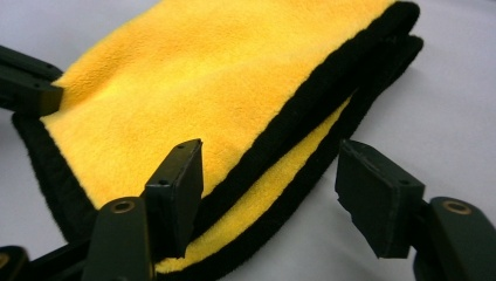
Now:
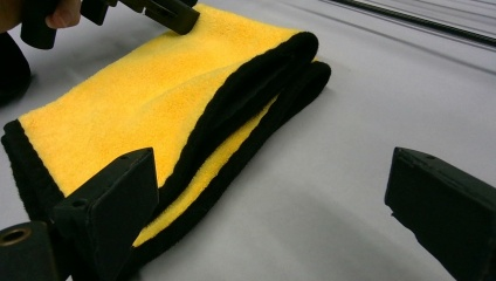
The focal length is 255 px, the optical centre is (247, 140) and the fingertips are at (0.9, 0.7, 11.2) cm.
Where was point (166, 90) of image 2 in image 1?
[213, 69]
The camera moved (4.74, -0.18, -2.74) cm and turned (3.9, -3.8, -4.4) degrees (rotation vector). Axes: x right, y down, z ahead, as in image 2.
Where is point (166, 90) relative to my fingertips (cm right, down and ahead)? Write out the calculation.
Same point in image 1: (213, 69)
Lens distortion: small
Corrected for the turn = (213, 69) rotated by (-3.9, 3.8, 4.4) degrees = (235, 86)
Disparity in x = 235 - 166 = 69 px
Pixels from centre = 235 - 247 = -12 px
Depth = (focal length * move right - pixels from centre * move ahead) / disparity = (255 * 4.74 - (-12) * (-2.74)) / 69 = (1208.7 - 32.88) / 69 = 1175.82 / 69 = 17.0 cm
Right of the camera = (x - centre x) * depth / focal length = (166 - 247) * 17.0 / 255 = -5.4 cm
Down from the camera = (y - centre y) * depth / focal length = (90 - 140) * 17.0 / 255 = -3.3 cm
From the fingertips = (right, down, depth) - fingertips = (-5.4, -3.3, 17.0) - (0.9, 0.7, 11.2) = (-6.3, -4.0, 5.8) cm
Would closing now pinch that exact spot? no
